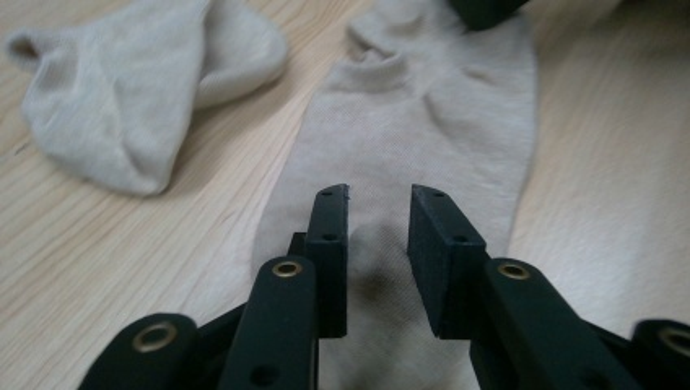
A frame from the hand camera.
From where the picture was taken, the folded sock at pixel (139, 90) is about 0.128 m away.
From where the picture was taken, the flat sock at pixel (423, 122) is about 0.126 m away.
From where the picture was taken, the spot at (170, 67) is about 0.131 m away.
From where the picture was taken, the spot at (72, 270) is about 0.121 m away.
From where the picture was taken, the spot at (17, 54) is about 0.140 m away.
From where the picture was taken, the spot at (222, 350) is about 0.065 m away.
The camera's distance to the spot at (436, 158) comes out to 0.116 m.
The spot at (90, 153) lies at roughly 0.126 m from the camera.
